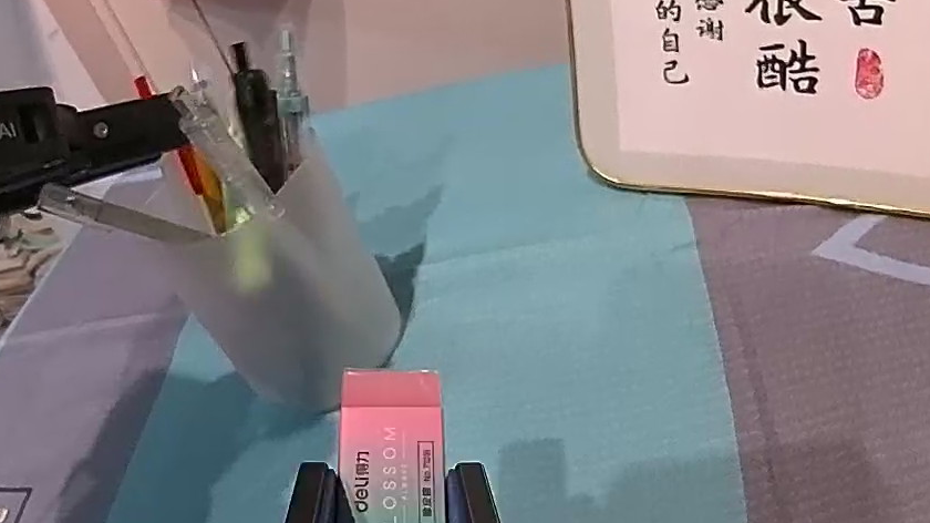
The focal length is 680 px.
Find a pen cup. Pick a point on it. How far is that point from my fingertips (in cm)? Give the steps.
Where the fingertips would meet: at (395, 495), depth ≈ 12.9 cm
Pen cup: at (293, 297), depth ≈ 23.5 cm
Ahead = object depth - fingertip depth = 23.5 - 12.9 = 10.6 cm
Right of the fingertips ≈ -3.4 cm
Down from the fingertips ≈ -4.0 cm
Distance = √(ahead² + right² + down²) = √(10.6² + (-3.4)² + (-4.0)²) = 11.8 cm
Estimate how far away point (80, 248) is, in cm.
46.5
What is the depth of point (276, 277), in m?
0.23
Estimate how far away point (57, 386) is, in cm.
35.4
